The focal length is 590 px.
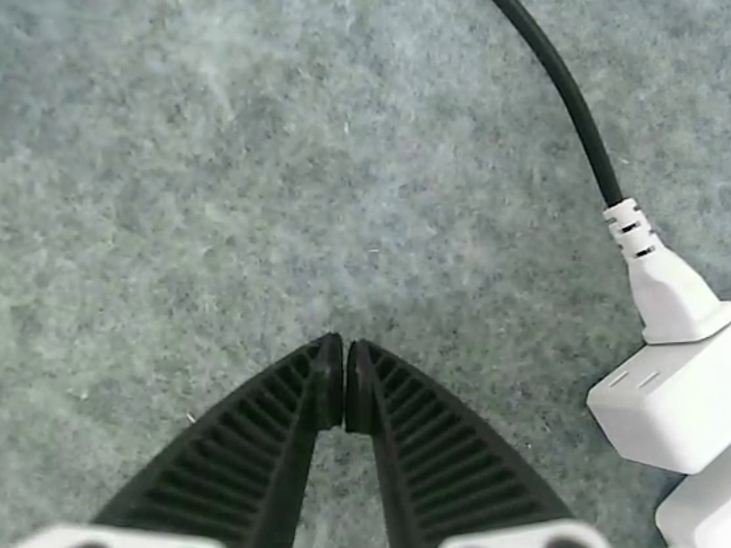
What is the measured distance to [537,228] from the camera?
0.532ft

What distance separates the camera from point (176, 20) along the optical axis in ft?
0.48

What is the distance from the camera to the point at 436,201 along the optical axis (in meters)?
0.16

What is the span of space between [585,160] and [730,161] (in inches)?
1.92

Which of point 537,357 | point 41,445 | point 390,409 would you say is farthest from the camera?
point 537,357

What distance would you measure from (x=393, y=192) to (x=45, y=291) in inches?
3.37

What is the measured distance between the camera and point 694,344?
145mm

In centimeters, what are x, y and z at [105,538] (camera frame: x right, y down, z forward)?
(-3.1, 3.1, 7.2)

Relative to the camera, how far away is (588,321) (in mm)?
163

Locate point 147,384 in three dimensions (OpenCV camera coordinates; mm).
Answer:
(-51, 26, 142)

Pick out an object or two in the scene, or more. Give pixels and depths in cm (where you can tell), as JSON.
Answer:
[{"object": "black cord", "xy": [580, 116]}, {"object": "white blocky outlet socket", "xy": [698, 386], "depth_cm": 13.8}, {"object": "grey felt counter", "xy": [156, 143], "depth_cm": 14.5}]

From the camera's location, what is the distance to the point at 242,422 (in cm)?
10.1

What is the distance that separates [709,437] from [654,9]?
0.12 m

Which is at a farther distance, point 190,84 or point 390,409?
point 190,84

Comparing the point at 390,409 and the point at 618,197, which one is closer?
the point at 390,409

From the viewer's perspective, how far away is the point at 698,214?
17.2 centimetres

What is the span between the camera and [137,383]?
14.1 centimetres

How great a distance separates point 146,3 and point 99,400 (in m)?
0.10
